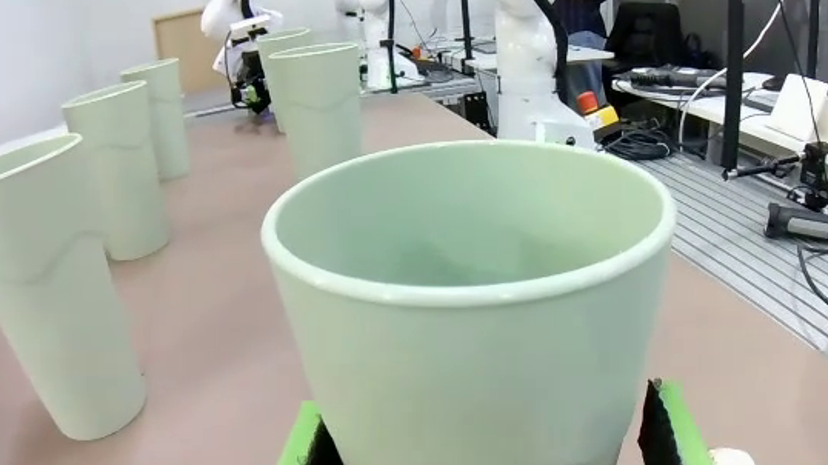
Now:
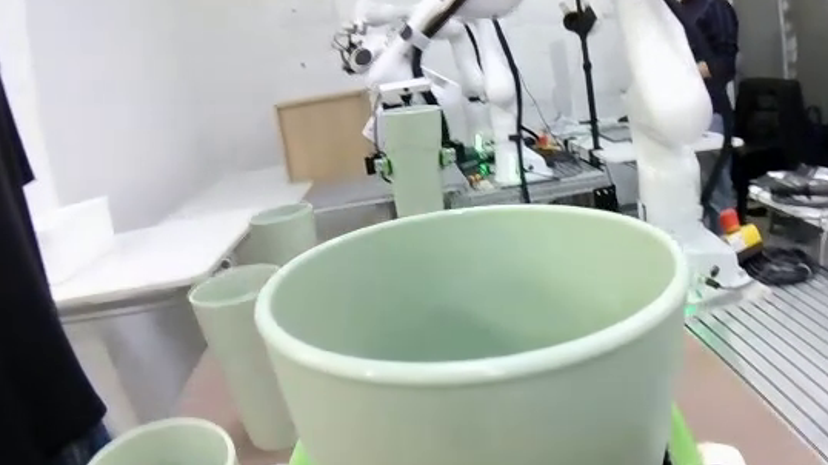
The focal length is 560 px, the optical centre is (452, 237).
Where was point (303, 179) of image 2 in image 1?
[178, 88]
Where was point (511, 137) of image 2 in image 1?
[383, 43]
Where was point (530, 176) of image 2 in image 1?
[401, 81]
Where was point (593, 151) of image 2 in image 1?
[465, 60]
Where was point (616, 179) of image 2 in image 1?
[486, 86]
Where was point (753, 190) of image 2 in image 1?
[615, 82]
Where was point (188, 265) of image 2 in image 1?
hidden
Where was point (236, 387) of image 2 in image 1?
[95, 190]
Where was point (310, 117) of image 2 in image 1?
[187, 29]
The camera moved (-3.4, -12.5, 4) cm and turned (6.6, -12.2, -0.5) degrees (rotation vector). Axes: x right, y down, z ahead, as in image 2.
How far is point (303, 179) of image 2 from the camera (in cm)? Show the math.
Match in image 1: (178, 88)
Lens distortion: too large to triangulate
Depth by eye ≈ 254.8 cm
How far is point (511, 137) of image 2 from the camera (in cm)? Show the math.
Match in image 1: (383, 43)
Lens distortion: too large to triangulate
Depth by eye ≈ 219.6 cm
